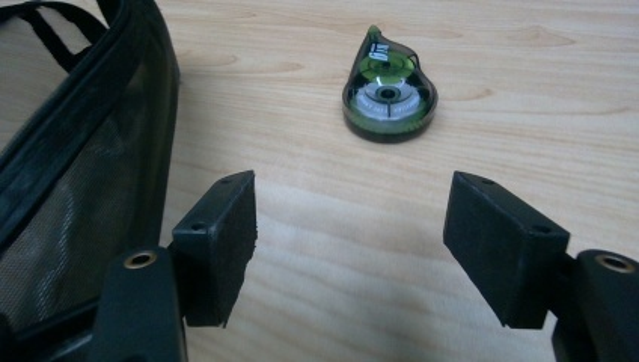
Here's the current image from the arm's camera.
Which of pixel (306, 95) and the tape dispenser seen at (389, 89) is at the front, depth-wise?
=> tape dispenser seen at (389, 89)
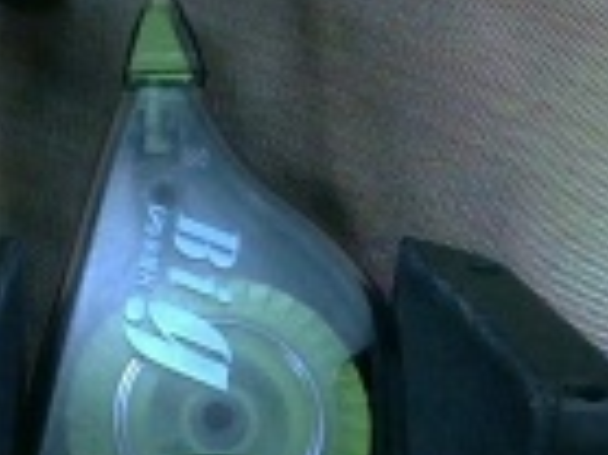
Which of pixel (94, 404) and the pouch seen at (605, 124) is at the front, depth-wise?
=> pixel (94, 404)
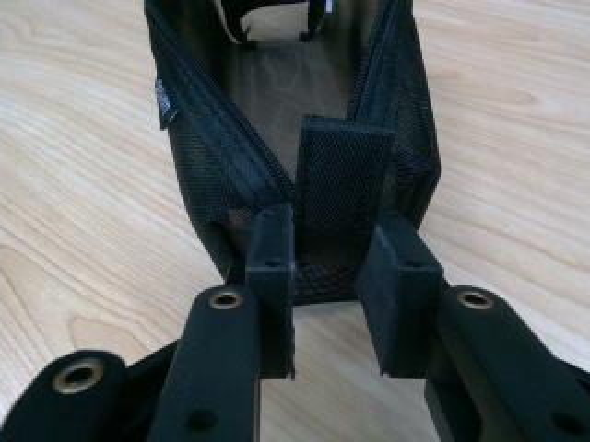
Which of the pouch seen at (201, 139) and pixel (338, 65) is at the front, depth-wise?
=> pouch seen at (201, 139)
